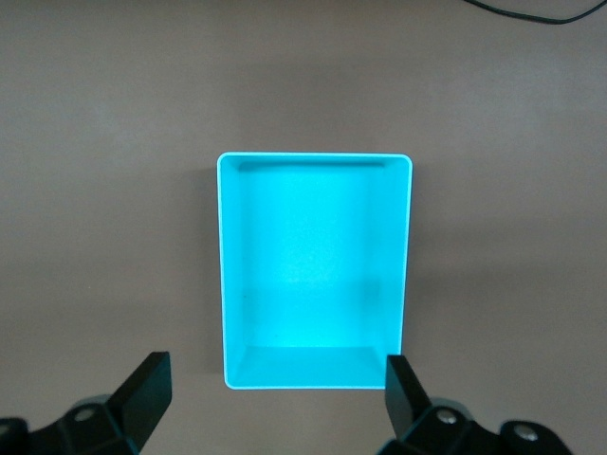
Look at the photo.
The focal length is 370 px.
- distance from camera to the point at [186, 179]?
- The depth is 54.7 cm.
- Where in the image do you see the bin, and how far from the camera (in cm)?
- [313, 275], 56.7 cm
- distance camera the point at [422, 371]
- Somewhere near 59.8 cm.
